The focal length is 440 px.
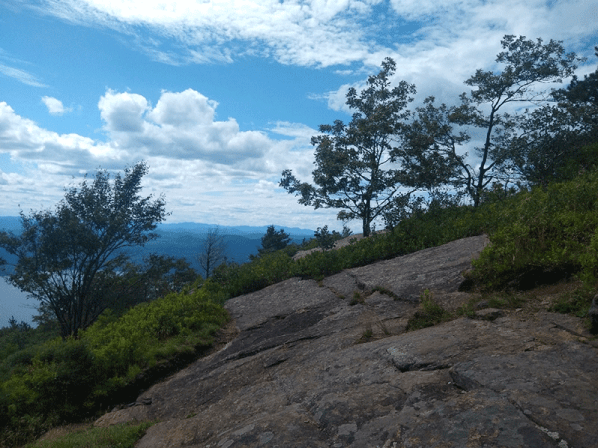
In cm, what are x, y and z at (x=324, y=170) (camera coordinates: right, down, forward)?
(95, -199, 1638)

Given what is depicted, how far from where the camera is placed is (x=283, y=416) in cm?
433

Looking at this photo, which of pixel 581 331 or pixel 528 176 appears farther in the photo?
pixel 528 176

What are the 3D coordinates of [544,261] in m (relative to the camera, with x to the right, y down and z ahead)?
(3.35, 0.51, 5.96)

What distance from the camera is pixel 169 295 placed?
36.3 feet

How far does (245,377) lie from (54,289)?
16.9 meters

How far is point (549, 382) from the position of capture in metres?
3.57

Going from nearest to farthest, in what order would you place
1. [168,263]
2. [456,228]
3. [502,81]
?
[456,228], [502,81], [168,263]

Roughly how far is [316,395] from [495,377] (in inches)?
71.2

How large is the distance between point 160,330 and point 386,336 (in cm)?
535

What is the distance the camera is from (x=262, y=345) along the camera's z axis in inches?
294

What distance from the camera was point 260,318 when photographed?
364 inches

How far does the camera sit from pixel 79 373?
7754mm

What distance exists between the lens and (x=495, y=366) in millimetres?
4000

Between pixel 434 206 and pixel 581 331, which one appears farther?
pixel 434 206

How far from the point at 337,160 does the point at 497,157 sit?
21.3ft

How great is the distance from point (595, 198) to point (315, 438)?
6754 millimetres

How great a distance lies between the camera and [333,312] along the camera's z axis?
8023mm

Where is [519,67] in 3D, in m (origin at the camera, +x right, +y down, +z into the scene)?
(8.68, -6.17, 17.20)

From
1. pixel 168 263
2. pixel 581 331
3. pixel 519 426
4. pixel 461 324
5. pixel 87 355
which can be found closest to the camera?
pixel 519 426

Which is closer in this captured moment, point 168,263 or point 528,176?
point 528,176

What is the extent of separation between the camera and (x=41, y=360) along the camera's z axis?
8266mm

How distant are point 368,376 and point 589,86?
21.0 meters
